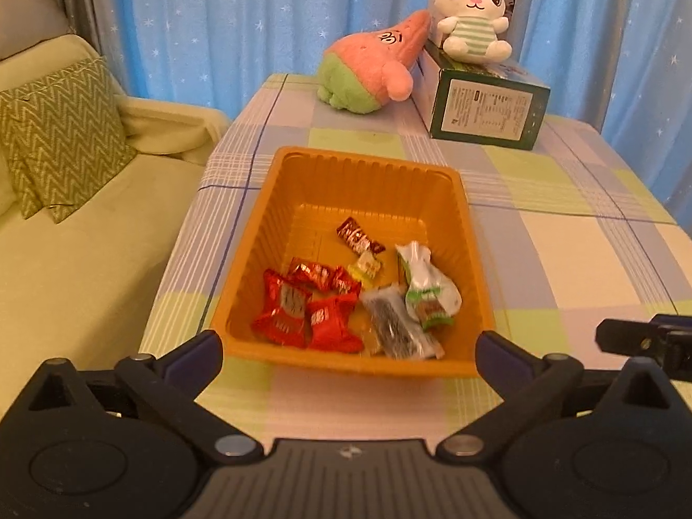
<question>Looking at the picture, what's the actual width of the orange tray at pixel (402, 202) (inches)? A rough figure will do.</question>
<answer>8in</answer>
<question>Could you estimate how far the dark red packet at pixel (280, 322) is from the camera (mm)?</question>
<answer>310mm</answer>
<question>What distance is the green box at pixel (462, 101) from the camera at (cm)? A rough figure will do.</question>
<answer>59cm</answer>
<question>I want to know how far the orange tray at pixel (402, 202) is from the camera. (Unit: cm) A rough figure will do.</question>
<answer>46cm</answer>
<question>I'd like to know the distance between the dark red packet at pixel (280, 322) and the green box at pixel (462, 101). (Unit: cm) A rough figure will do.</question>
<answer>47cm</answer>
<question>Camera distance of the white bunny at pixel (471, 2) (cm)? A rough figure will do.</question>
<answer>52cm</answer>
